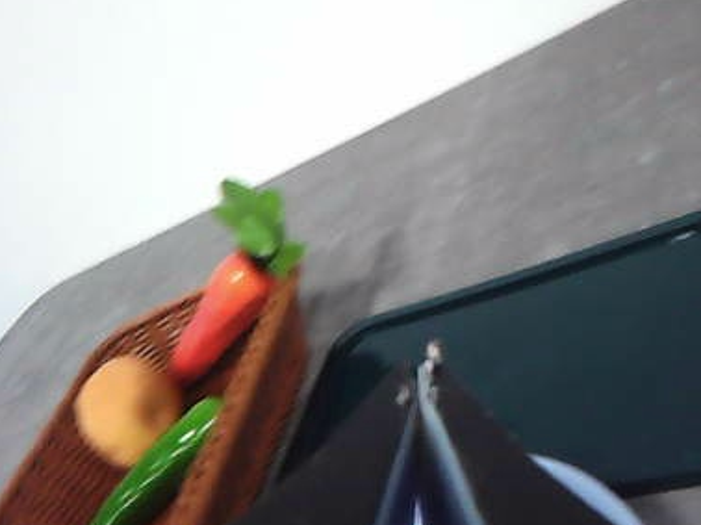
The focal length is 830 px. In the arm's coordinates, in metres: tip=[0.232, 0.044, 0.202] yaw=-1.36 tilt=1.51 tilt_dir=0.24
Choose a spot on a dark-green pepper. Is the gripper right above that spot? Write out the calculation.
Dark-green pepper: at (158, 473)
Going straight down, the gripper lands: below the picture
Error right in the picture ≈ -0.258 m
Error up in the picture ≈ 0.278 m
Picture right, in the arm's axes = (cos(yaw), sin(yaw)) = (cos(-1.36), sin(-1.36)) = (0.209, -0.978)
Picture up, in the arm's axes = (-sin(yaw), cos(yaw)) = (0.978, 0.209)
Move = error right · picture right + error up · picture up = -0.258 · (0.209, -0.978) + 0.278 · (0.978, 0.209) = (0.218, 0.310) m
New position = tip + move = (0.232, 0.044) + (0.218, 0.310) = (0.450, 0.354) m
Distance to move = √(0.218² + 0.310²) = 0.379 m
Lined up (within 0.02 m)? 0.379 ≥ 0.02, so no
